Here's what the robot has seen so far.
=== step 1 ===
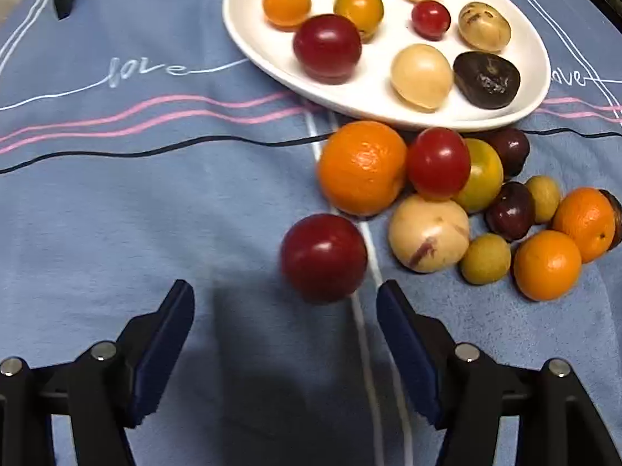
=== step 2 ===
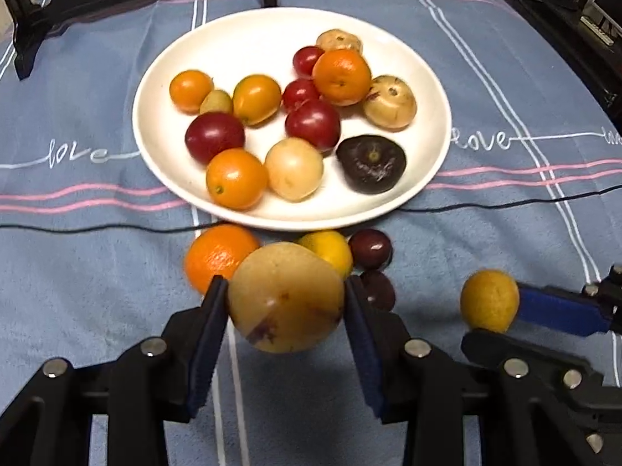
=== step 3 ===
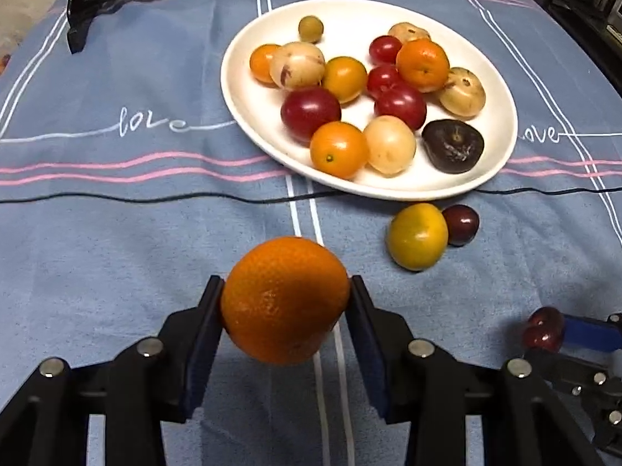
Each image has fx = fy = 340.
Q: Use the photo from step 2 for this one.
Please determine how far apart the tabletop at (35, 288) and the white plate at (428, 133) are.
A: 321 mm.
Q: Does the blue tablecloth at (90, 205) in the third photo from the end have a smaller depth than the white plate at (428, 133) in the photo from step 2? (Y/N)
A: Y.
